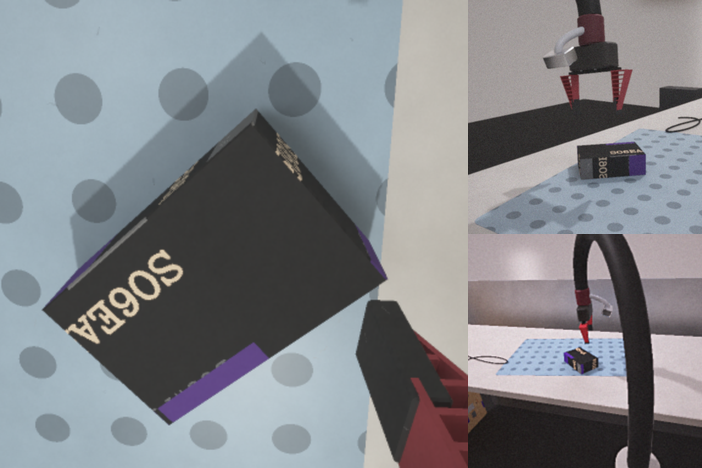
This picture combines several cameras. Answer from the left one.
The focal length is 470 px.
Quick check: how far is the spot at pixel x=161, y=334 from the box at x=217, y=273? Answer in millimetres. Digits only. 41
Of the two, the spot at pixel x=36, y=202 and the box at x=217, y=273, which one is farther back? spot at pixel x=36, y=202
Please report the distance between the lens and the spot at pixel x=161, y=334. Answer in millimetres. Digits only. 213
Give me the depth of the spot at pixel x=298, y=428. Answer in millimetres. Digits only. 282
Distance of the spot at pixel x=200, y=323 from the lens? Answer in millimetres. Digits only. 209
